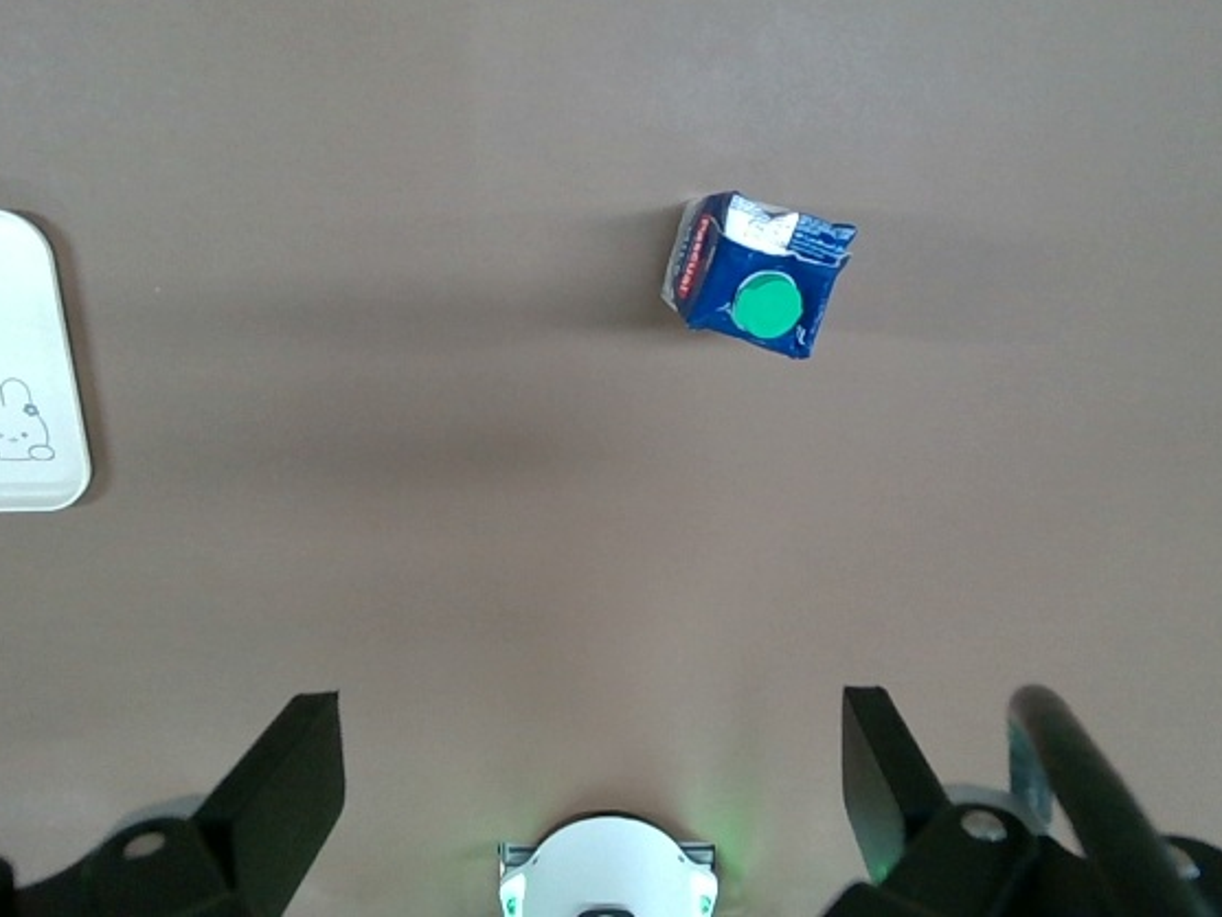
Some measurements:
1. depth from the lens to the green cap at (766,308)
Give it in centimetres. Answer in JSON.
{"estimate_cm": 41}
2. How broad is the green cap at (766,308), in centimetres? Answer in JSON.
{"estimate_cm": 3}
